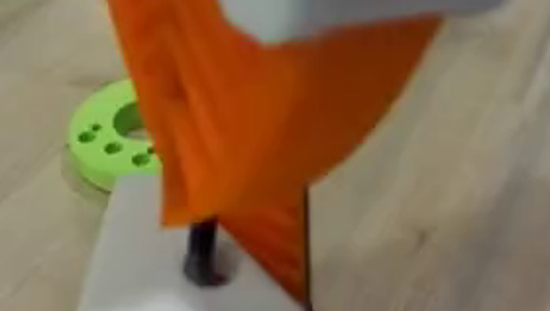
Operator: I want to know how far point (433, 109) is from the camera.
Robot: 452 mm
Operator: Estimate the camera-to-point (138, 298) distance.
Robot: 124 mm
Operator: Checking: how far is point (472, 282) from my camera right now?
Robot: 354 mm
